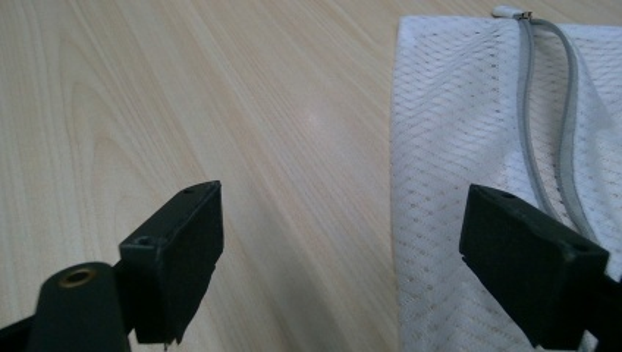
[request] how far is the spot at (x=144, y=112) from the spot at (x=33, y=179) in real life
Use centimetres. Return JSON.
[reply] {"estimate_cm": 5.7}
[request] whats closer to the camera the spot at (x=298, y=184) or the spot at (x=324, y=311)
Return JSON.
[reply] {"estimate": "spot at (x=324, y=311)"}
[request] Work out how far the spot at (x=112, y=200) is from the camera's viewpoint. Use centimetres. Return JSON.
[reply] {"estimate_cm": 14.1}
[request] At what distance from the camera does the spot at (x=33, y=179) appear in centimetres? Return JSON.
[reply] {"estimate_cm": 14.5}
[request] depth from camera for the spot at (x=46, y=44)
Use centimetres. Return JSON.
[reply] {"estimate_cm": 18.7}
[request] How far off is the spot at (x=330, y=66) from whoever took this picture in centimetres? Return JSON.
[reply] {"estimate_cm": 18.1}
[request] From where this photo was taken, how far away is the spot at (x=144, y=112) in centimetres? Return JSON.
[reply] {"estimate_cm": 16.4}
